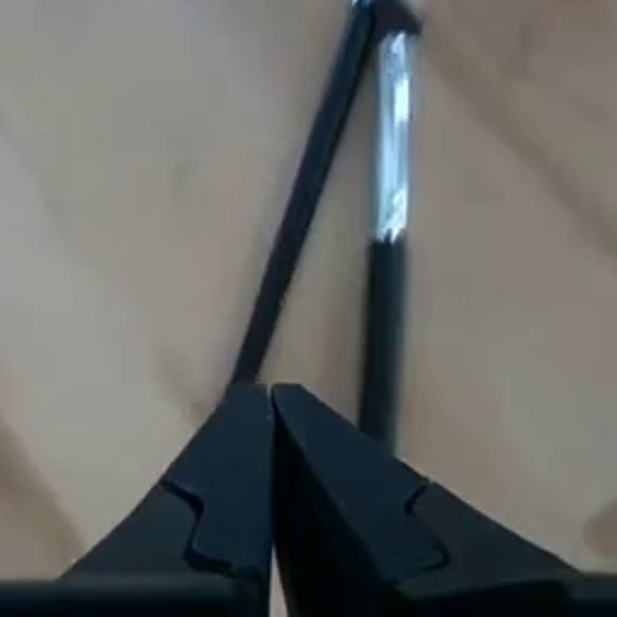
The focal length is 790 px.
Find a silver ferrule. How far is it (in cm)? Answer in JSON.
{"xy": [397, 47], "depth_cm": 16.3}
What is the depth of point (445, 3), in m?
0.164
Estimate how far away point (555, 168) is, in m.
0.157
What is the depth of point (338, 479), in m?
0.076
